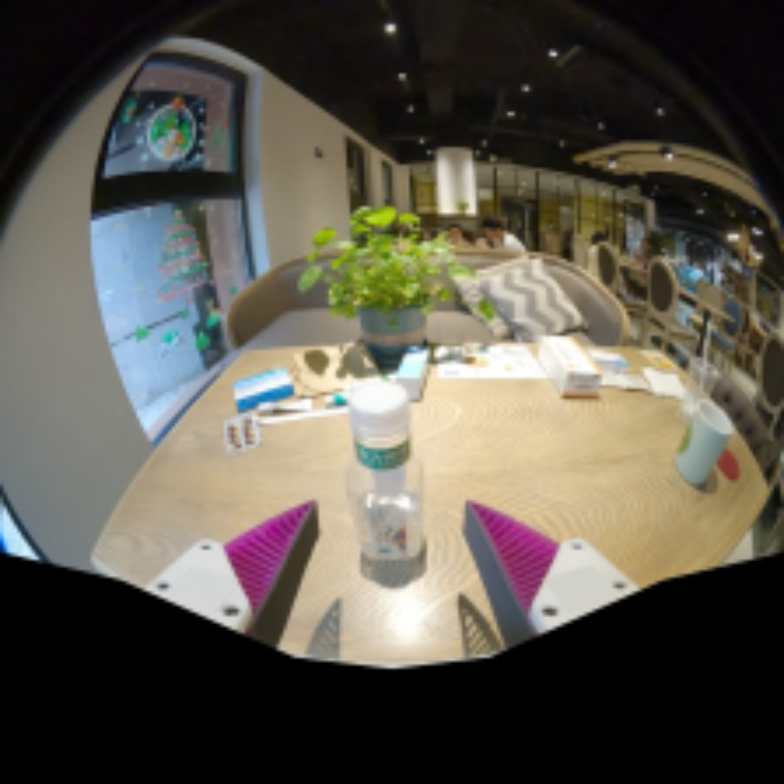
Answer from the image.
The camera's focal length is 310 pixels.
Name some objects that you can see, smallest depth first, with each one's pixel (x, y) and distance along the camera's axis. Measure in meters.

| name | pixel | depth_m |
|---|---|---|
| clear plastic bottle | [383, 477] | 0.203 |
| pill blister pack | [243, 432] | 0.421 |
| white tissue box | [565, 362] | 0.457 |
| blue and white box | [411, 372] | 0.468 |
| white paper sheet | [635, 383] | 0.474 |
| blue and white box | [267, 386] | 0.476 |
| green potted plant | [386, 278] | 0.492 |
| white paper sheet | [498, 362] | 0.577 |
| gray chevron pillow | [526, 295] | 1.201 |
| gray sofa | [271, 313] | 1.429 |

